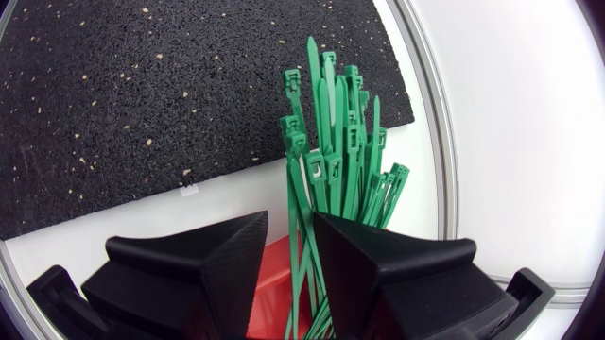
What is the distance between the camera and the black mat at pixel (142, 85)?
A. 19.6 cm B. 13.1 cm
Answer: B. 13.1 cm
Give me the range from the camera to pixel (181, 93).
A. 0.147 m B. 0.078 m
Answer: A. 0.147 m
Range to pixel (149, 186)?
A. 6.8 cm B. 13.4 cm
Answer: B. 13.4 cm
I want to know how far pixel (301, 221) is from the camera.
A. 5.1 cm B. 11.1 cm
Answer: B. 11.1 cm
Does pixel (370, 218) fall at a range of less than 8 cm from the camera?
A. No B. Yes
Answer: A. No
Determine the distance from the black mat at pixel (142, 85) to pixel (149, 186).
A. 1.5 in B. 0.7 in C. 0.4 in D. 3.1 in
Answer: D. 3.1 in
